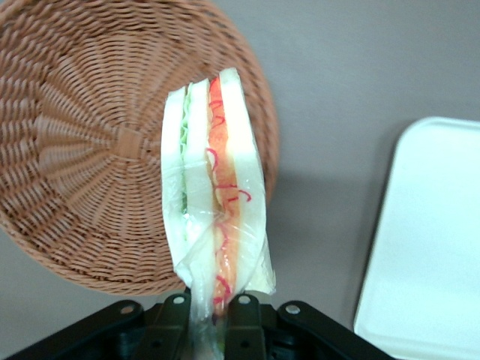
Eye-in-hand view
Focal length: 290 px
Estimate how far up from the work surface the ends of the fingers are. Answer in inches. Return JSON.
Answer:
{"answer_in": 6.3}
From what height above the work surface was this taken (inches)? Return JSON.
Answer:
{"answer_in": 12.1}
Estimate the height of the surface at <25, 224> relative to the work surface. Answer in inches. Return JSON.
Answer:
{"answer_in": 1.8}
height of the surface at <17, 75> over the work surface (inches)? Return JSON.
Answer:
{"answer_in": 1.3}
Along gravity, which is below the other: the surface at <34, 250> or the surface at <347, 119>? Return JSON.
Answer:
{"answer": "surface at <347, 119>"}
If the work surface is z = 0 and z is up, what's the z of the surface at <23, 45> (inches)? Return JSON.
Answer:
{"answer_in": 1.5}
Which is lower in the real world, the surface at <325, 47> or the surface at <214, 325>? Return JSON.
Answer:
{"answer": "surface at <325, 47>"}
